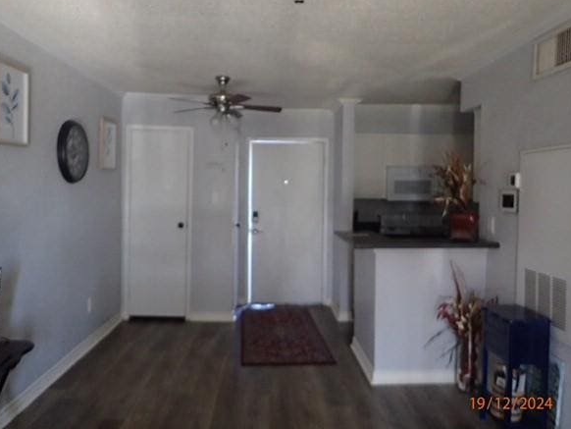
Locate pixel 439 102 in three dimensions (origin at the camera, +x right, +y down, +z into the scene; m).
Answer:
(1.57, -1.15, 4.66)

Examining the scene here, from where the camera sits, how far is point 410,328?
3219 mm

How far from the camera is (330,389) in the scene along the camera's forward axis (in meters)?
3.14

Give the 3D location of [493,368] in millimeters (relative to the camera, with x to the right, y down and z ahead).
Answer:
(1373, 1020, 3007)

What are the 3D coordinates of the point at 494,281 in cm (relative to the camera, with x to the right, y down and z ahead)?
(144, 46, 313)

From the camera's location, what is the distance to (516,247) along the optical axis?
288 cm

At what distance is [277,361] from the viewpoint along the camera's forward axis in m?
3.60

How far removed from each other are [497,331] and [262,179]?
3.22 metres

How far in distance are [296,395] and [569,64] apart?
8.32 ft

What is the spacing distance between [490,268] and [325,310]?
225 cm

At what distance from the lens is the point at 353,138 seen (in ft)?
15.2

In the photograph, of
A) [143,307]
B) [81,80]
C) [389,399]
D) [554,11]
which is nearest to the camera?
[554,11]

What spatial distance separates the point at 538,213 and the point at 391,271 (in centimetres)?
98

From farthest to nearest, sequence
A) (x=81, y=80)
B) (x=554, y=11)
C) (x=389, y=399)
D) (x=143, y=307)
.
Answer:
(x=143, y=307) > (x=81, y=80) > (x=389, y=399) > (x=554, y=11)

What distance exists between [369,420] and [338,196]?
2.51m

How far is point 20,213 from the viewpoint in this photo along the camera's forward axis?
8.80ft

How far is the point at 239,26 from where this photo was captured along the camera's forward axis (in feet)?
8.49

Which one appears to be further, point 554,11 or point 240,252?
point 240,252

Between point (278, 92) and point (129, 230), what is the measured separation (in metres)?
2.08

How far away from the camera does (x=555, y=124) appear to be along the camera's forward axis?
8.20ft

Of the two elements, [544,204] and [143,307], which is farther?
[143,307]

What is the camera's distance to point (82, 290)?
143 inches

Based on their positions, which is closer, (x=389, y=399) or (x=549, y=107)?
(x=549, y=107)
